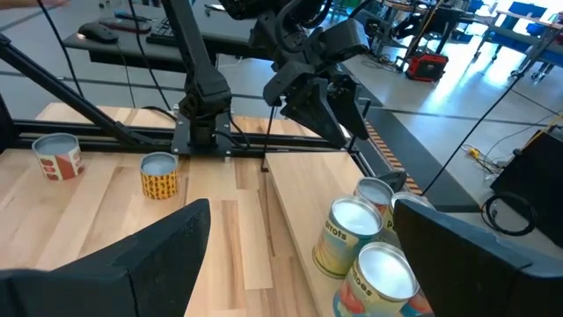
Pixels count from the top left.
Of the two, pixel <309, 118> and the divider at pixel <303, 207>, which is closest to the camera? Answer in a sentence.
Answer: From the camera's viewpoint, the closer of pixel <309, 118> and the divider at pixel <303, 207> is pixel <309, 118>.
